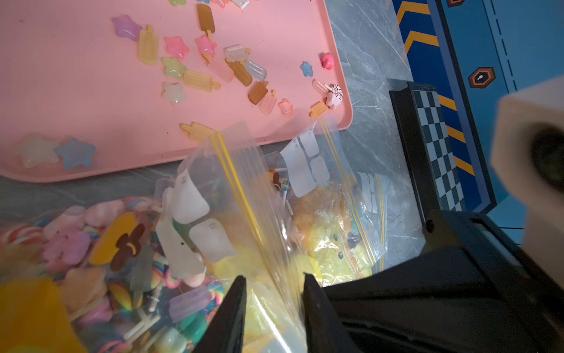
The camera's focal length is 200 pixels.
Query: Guess how far the spot at [270, 165] is from the lens. [meters]
Result: 0.202
Query: Say the depth of the spot at [350, 294]. [meters]
Result: 0.095
Query: From this vantage point, how far off is the spot at [417, 286]? [meters]
Result: 0.087
